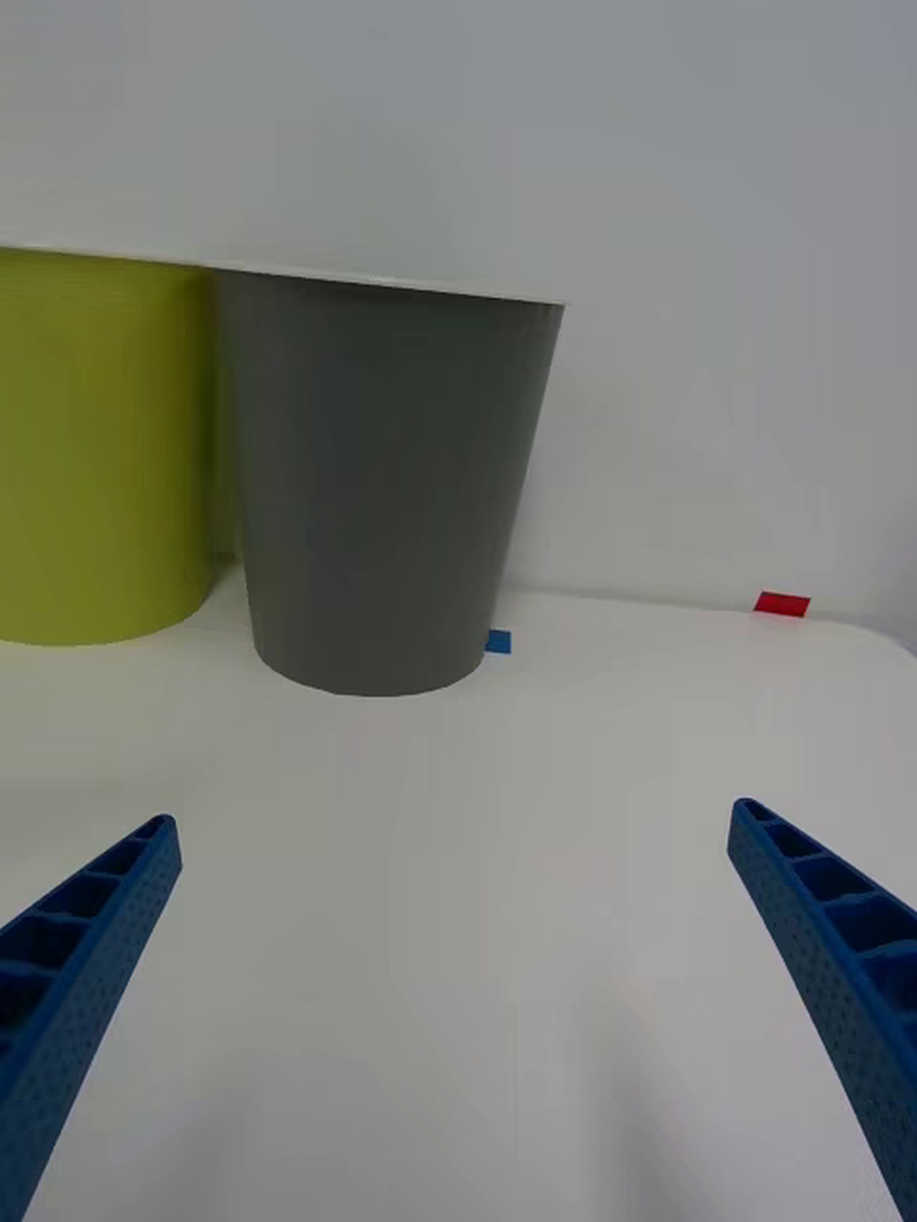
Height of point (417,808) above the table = 0 mm.
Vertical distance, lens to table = 226 mm.
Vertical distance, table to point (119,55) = 349 mm.
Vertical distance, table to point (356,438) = 155 mm.
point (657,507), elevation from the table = 84 mm.
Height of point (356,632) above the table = 43 mm.
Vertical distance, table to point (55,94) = 323 mm.
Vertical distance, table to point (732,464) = 125 mm.
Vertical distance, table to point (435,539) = 102 mm.
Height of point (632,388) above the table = 174 mm.
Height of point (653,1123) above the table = 0 mm.
